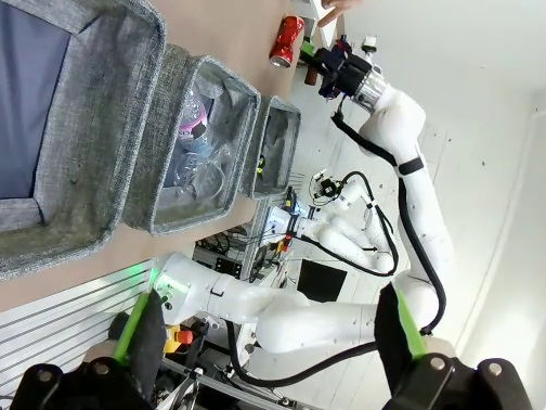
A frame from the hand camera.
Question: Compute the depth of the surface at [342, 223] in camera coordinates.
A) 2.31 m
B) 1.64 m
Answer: A

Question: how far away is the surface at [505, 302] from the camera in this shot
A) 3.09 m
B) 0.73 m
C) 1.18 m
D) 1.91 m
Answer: A

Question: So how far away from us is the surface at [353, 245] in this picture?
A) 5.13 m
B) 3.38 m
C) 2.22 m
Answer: C

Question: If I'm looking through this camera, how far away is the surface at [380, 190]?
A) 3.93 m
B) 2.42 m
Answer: A

